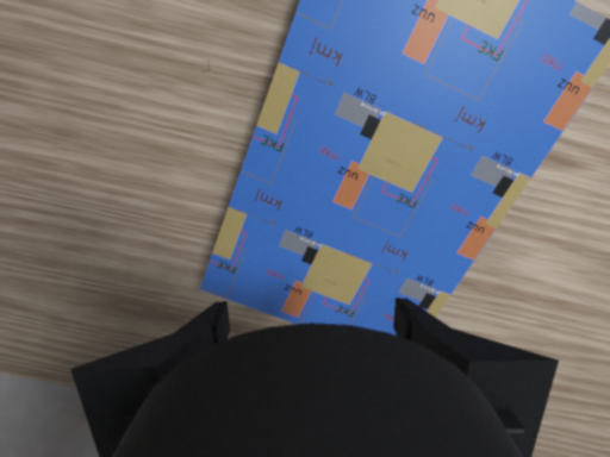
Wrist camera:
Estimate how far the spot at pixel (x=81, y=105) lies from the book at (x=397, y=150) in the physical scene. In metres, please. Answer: Estimated: 0.193 m.
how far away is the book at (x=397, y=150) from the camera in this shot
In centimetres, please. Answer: Looks like 19.1 cm.
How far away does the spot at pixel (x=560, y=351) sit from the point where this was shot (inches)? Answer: Roughly 10.2 in.
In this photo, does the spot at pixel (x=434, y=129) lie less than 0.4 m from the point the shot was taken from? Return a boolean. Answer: True
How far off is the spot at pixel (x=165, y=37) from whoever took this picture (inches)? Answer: About 7.3 in.
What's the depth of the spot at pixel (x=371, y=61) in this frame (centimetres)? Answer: Close to 17.5 cm.
